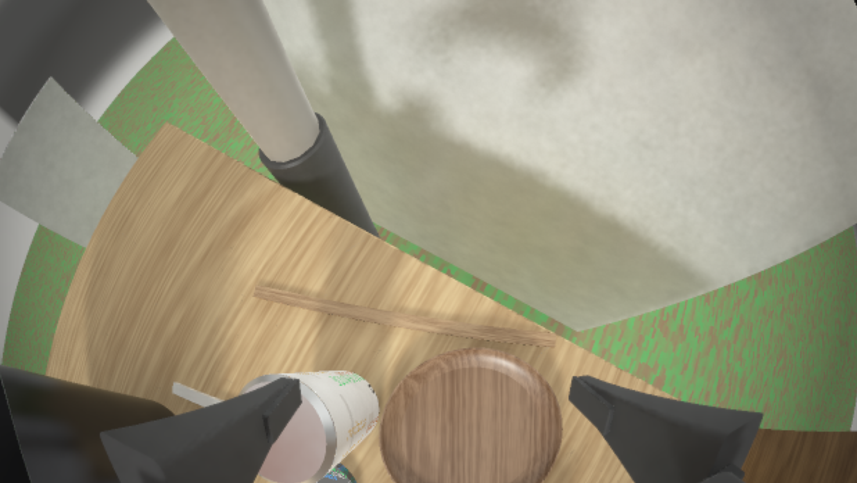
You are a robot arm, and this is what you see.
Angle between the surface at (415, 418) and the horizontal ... 0 degrees
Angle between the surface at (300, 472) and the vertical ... 90 degrees
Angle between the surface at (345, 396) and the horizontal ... 90 degrees
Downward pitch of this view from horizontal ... 68 degrees
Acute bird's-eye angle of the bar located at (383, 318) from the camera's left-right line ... 9 degrees
